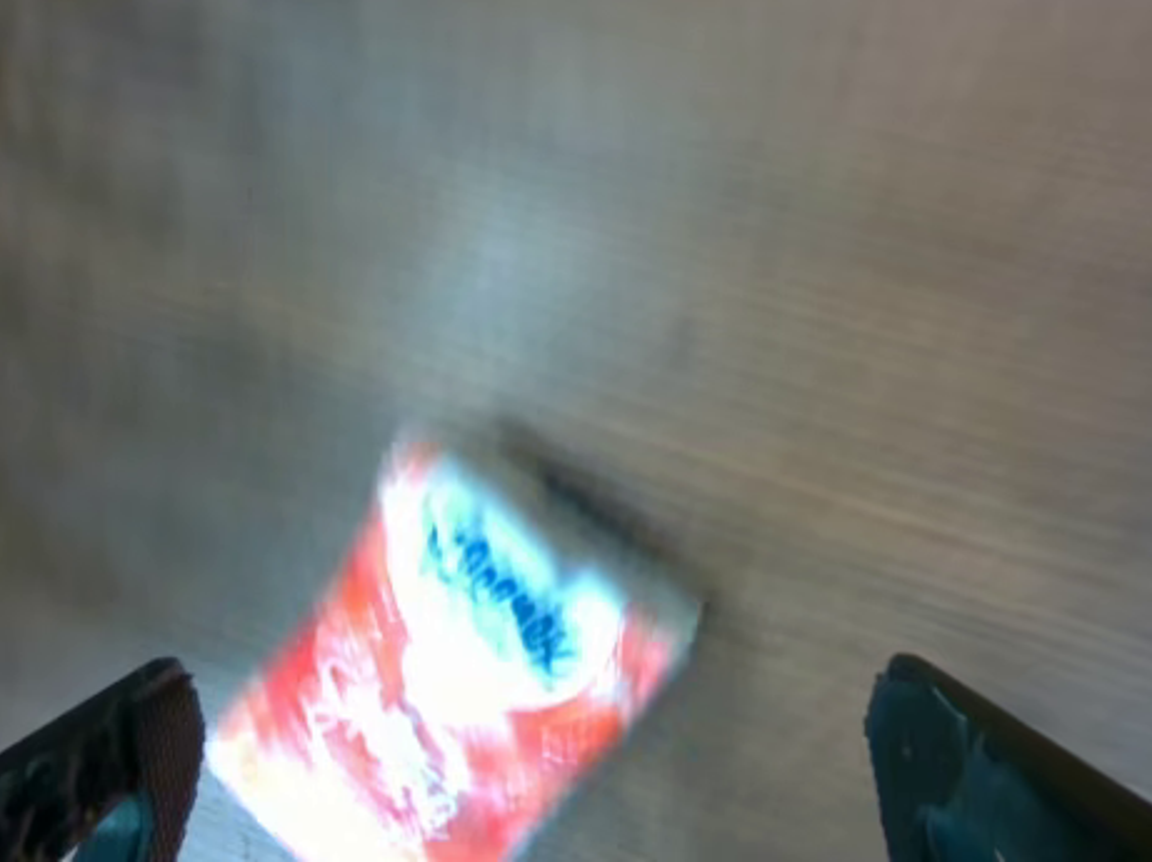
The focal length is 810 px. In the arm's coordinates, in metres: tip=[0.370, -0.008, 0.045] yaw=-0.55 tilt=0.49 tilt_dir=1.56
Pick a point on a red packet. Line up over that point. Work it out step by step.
Red packet: pixel (483, 653)
Where the gripper would land: (596, 610)
Gap right in the image ~ -0.019 m
Gap up in the image ~ -0.008 m
Image right, in the arm's axes = (cos(yaw), sin(yaw)) = (cos(-0.55), sin(-0.55)) = (0.853, -0.523)
Image up, in the arm's axes = (-sin(yaw), cos(yaw)) = (0.523, 0.853)
Move = gap right * image right + gap up * image up = -0.019 * (0.853, -0.523) + (-0.008) * (0.523, 0.853) = (-0.020, 0.003) m
Goal = tip + move = (0.370, -0.008) + (-0.020, 0.003) = (0.350, -0.005) m
Distance to move = sqrt((-0.020)**2 + 0.003**2) = 0.02022 m
Lined up before moving (within 0.02 m)? 0.02022 >= 0.02, so no
